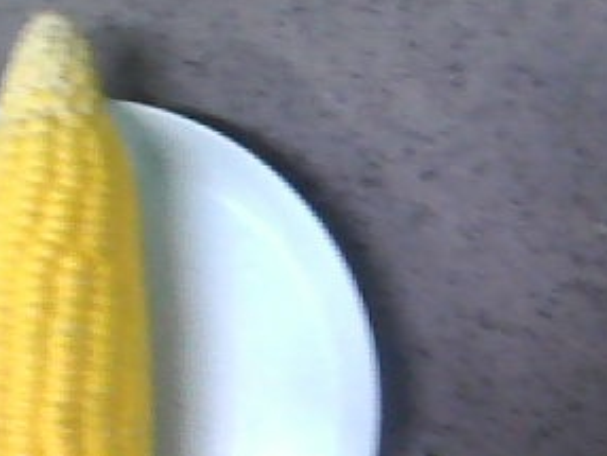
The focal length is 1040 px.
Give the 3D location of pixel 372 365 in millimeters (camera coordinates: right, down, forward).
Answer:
(18, 37, 275)

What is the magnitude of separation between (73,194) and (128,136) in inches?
1.56

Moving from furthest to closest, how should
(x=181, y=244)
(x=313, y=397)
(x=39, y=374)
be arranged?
(x=181, y=244), (x=313, y=397), (x=39, y=374)

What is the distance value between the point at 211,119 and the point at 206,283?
0.050m

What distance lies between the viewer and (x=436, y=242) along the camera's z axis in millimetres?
298

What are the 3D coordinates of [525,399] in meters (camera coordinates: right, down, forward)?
(0.062, 0.048, 0.284)

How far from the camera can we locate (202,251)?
1.001 feet

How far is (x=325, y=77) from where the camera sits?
0.314 m

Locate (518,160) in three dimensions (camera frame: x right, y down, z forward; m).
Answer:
(0.062, -0.020, 0.297)

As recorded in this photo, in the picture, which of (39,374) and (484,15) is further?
(484,15)

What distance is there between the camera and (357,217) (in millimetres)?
304

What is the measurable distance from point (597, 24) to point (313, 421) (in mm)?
139

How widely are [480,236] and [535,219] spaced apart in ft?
0.054

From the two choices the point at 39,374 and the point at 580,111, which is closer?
the point at 39,374

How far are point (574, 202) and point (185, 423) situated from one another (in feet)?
0.417

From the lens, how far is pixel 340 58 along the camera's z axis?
314 millimetres

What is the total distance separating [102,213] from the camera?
0.899 ft

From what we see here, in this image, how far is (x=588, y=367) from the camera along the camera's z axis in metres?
0.282

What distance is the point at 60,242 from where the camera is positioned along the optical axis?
26.9 centimetres

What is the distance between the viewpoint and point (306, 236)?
0.937 ft

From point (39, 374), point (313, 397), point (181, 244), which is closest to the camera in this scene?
point (39, 374)

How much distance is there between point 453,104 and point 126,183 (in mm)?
95

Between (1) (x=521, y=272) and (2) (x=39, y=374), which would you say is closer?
(2) (x=39, y=374)
